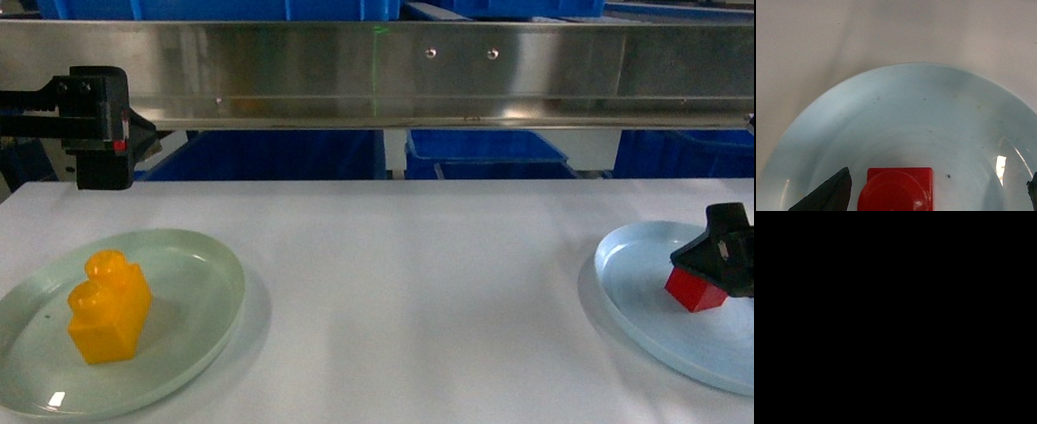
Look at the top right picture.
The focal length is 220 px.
to reach the pale blue plate near (960, 118) do the jaws go right?
=> Yes
How far does the TCP still need to travel forward to reach the level of the pale blue plate near (960, 118)? No need to be exact. Spell it out.
=> Five centimetres
